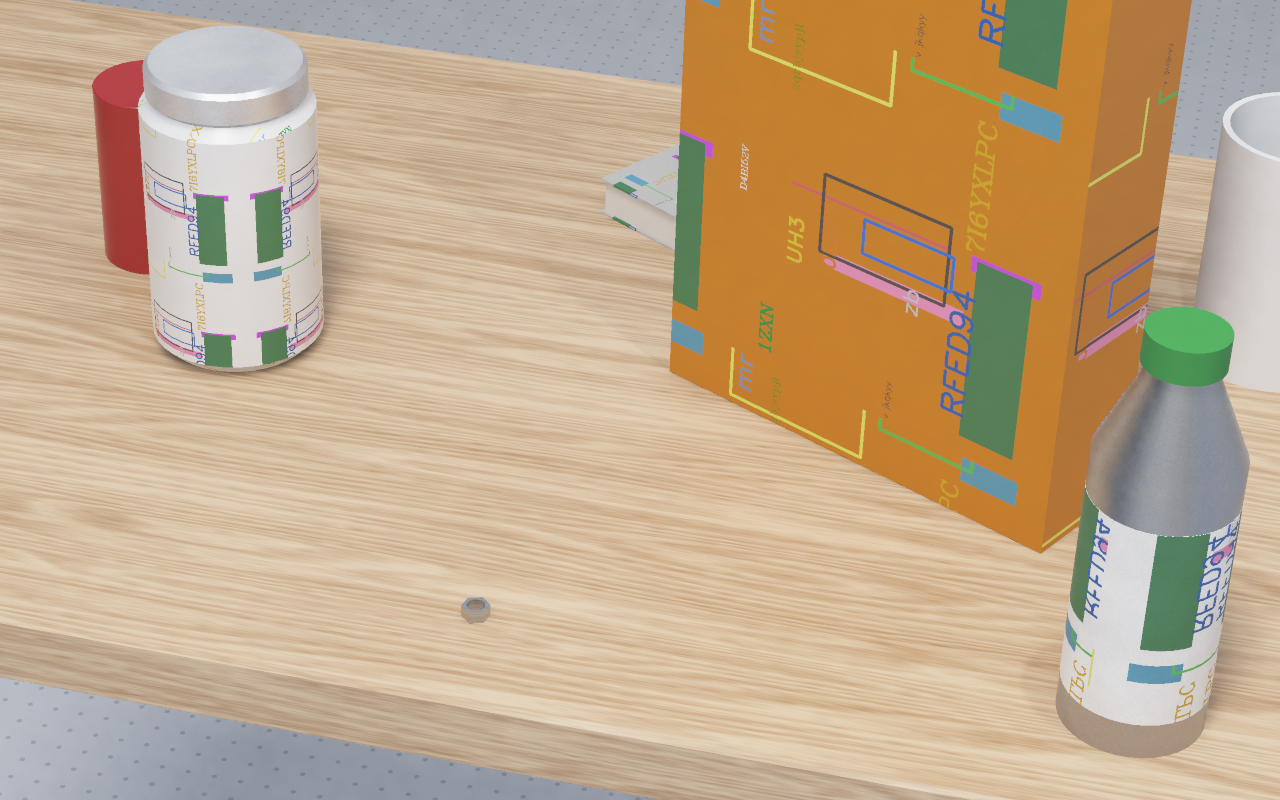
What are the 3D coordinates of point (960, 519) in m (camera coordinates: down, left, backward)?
(0.048, -0.128, -1.167)

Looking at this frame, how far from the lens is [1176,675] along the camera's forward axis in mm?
1027

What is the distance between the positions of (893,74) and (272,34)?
27.6cm

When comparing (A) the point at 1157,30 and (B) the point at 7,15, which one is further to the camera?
(B) the point at 7,15

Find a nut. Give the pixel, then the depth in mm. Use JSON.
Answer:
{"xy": [473, 606], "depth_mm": 1106}

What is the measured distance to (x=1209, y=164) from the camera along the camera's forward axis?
142.7cm

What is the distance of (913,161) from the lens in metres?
1.111

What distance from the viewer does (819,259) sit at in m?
1.165

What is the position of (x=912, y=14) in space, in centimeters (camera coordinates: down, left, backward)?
(-14.2, -10.1, -108.2)

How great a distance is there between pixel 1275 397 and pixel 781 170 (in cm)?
25.0

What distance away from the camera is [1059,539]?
115.6 centimetres

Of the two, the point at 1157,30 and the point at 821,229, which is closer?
the point at 1157,30

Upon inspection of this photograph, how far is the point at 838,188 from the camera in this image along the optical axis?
1.143m

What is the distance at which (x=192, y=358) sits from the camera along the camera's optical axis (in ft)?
4.053

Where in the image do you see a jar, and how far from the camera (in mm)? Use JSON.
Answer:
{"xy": [231, 197], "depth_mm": 1190}

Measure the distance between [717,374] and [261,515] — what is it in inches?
8.09

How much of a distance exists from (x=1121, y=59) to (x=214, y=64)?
37.6 cm

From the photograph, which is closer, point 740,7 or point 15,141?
point 740,7

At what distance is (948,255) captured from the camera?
111.8cm
